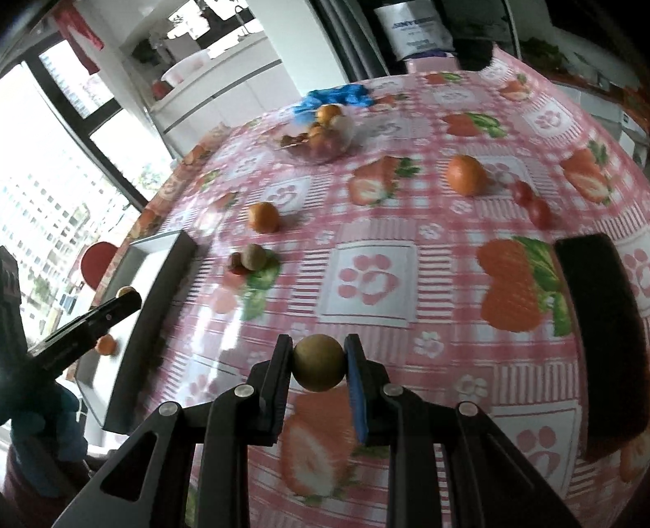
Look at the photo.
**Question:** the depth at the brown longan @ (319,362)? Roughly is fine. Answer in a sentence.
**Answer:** Relative to the camera, the brown longan @ (319,362) sits at a depth of 10 centimeters.

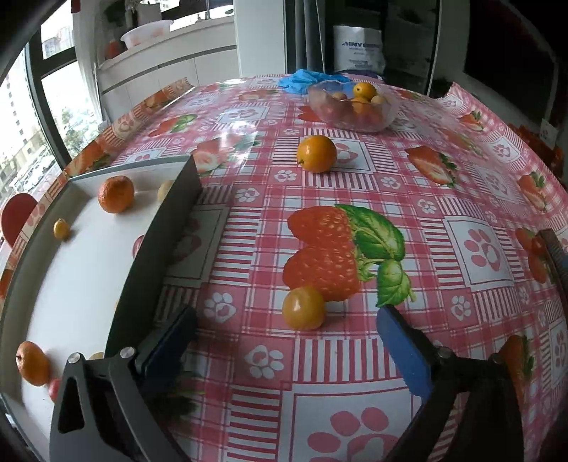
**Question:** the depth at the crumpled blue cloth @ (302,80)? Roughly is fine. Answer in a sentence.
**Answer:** Relative to the camera, the crumpled blue cloth @ (302,80) sits at a depth of 35 centimeters.

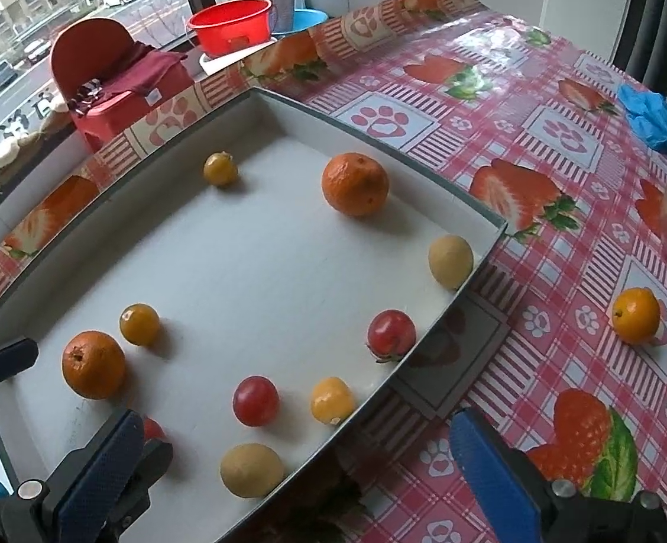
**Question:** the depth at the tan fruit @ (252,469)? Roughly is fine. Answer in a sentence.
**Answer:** Relative to the camera, the tan fruit @ (252,469) sits at a depth of 13 centimeters.

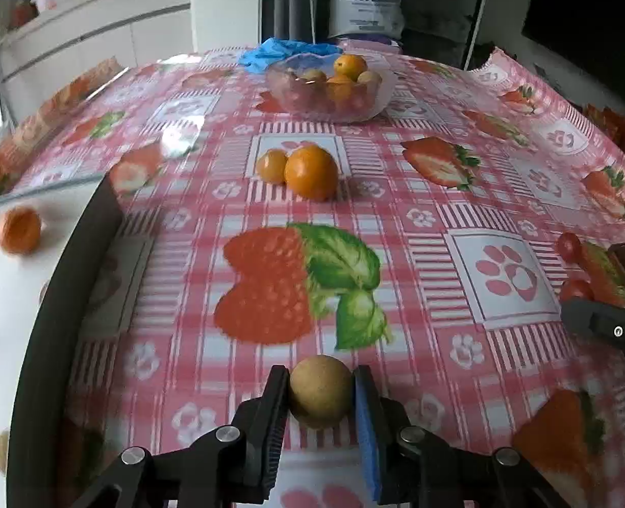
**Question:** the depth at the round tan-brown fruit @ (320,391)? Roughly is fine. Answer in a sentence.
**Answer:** Relative to the camera, the round tan-brown fruit @ (320,391) sits at a depth of 10 centimeters.

